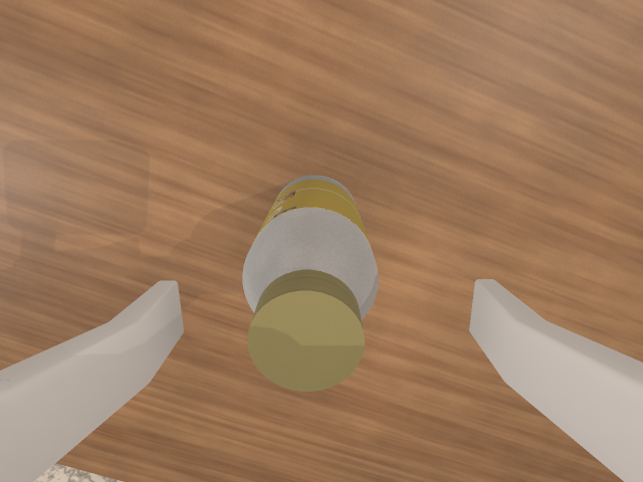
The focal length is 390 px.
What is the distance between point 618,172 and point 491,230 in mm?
71

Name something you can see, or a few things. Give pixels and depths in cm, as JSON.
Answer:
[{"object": "bottle", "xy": [308, 289], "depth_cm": 9.5}]

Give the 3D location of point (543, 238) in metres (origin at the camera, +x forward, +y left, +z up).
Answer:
(0.218, -0.125, 0.001)

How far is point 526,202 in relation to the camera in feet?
0.693

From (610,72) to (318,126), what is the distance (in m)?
0.146

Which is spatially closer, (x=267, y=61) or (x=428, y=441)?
(x=267, y=61)

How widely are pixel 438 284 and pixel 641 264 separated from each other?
11.6 centimetres

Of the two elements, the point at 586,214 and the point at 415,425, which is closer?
the point at 586,214

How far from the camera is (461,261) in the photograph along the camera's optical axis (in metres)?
0.223

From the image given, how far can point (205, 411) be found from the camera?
25.8 centimetres

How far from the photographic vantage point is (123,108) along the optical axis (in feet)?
0.644

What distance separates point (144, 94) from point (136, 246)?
83 millimetres

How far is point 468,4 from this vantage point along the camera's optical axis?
0.181 meters

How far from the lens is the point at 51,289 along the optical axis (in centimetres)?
22.9

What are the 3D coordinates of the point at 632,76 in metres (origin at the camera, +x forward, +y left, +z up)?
(0.191, -0.153, 0.081)

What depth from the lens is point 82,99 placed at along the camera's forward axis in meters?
0.195

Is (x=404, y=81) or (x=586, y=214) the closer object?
(x=404, y=81)

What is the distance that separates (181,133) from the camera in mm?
200
